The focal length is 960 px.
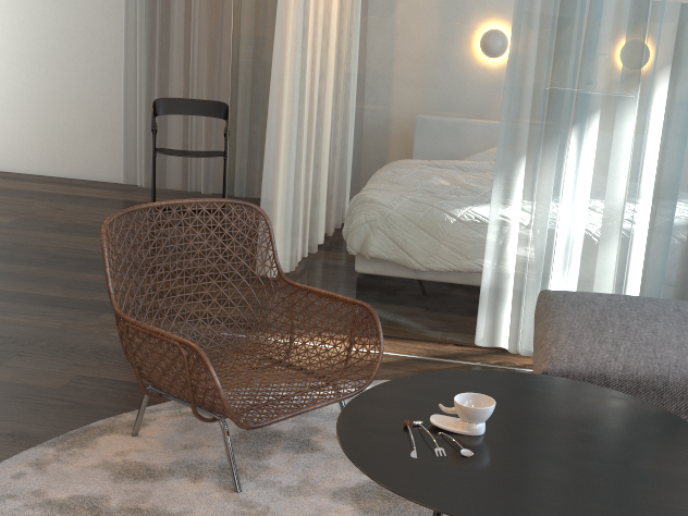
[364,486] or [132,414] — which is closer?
[364,486]

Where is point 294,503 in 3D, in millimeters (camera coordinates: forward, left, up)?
(2677, 137, -684)

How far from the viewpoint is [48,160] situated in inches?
304

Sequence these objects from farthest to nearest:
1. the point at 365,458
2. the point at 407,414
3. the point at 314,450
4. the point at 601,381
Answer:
the point at 314,450, the point at 601,381, the point at 407,414, the point at 365,458

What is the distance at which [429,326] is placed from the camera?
13.0ft

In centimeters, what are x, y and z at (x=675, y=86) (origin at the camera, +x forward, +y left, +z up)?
(356, -124, 64)

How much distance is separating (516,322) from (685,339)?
0.99 m

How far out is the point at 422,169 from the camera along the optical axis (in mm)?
3821

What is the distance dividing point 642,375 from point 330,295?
105 centimetres

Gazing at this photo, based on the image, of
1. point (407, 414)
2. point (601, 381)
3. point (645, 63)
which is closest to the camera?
point (407, 414)

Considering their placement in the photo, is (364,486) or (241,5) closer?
(364,486)

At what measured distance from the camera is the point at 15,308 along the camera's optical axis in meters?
4.32

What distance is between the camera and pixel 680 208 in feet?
12.0

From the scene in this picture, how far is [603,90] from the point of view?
362 centimetres

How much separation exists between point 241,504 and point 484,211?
166 cm

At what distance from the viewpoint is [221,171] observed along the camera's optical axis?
23.4ft

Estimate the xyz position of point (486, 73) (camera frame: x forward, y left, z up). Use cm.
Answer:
(369, -55, 71)

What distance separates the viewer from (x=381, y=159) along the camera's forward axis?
3844 millimetres

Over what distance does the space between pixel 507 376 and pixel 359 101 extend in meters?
1.69

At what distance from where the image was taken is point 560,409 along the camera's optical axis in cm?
223

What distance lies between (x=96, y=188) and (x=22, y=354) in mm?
3733

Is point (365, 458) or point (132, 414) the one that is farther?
point (132, 414)

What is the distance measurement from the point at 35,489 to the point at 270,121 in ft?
5.85
